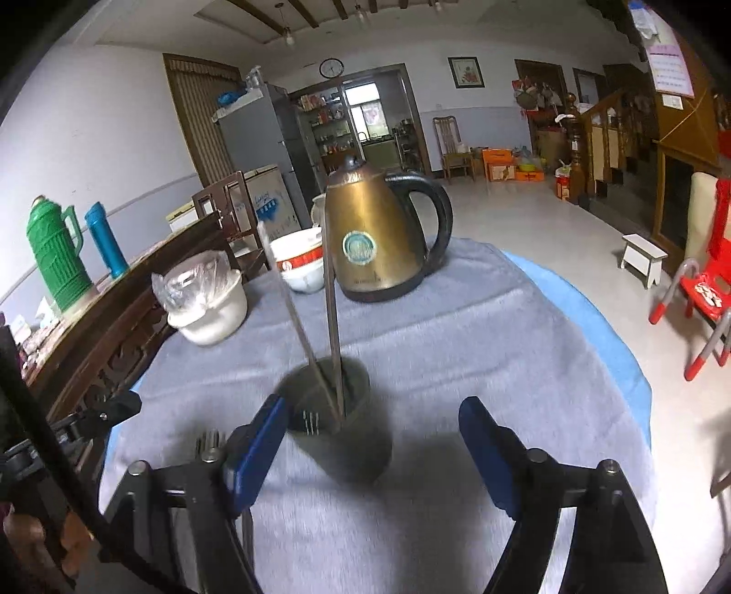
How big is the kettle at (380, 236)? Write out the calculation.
Actual size ≈ 20.3 cm
Endpoints: (324, 222), (445, 252)
Apparent size = √((445 − 324)² + (252 − 222)²) = 125 px
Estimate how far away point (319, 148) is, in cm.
385.6
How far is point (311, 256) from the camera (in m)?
0.484
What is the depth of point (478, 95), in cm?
303.6
